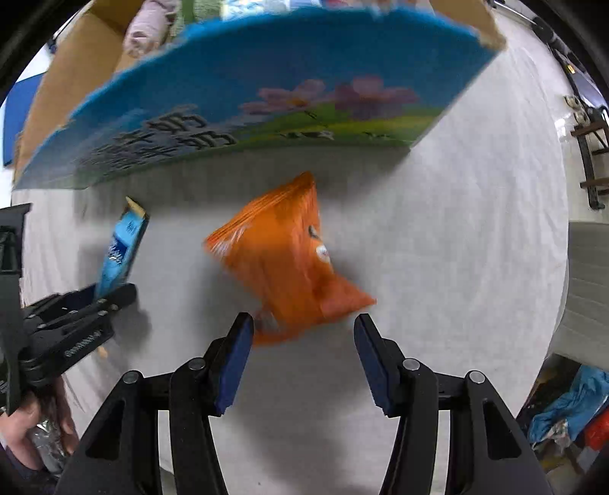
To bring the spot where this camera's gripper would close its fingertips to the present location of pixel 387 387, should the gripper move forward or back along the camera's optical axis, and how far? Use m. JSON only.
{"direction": "back", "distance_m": 0.058}

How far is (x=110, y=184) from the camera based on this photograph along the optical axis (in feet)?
0.614

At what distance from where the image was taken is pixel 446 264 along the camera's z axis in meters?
0.146

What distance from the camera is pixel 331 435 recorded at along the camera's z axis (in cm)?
17.8

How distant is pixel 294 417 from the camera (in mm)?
181

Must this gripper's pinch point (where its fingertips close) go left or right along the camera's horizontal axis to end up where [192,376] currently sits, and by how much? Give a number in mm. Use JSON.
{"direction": "left", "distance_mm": 41}

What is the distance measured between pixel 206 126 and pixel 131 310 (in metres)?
0.206

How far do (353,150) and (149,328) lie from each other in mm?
248

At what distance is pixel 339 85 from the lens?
7.3 centimetres

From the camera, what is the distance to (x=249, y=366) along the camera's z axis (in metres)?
0.181

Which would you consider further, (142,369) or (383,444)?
(142,369)

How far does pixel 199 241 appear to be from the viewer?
17.4 centimetres

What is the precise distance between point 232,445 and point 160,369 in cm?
12.5

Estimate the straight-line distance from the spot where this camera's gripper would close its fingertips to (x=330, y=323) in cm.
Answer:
4.2

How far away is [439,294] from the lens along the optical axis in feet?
0.490

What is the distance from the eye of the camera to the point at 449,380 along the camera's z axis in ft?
0.224

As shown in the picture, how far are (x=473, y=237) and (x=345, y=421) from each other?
18.9 cm

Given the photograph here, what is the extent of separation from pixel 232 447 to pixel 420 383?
0.264 m

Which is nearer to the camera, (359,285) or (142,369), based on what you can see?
(359,285)

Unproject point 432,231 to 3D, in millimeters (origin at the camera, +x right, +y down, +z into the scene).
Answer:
(90, -18, 145)

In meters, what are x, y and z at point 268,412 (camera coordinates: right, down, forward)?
(-0.033, 0.146, 0.185)

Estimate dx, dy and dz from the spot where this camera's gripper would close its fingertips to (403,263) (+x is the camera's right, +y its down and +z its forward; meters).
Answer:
(0.068, -0.032, 0.022)

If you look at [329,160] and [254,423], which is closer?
[329,160]

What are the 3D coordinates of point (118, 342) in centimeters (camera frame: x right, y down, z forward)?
(-23.2, 10.7, 21.1)

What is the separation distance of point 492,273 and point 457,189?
0.237ft
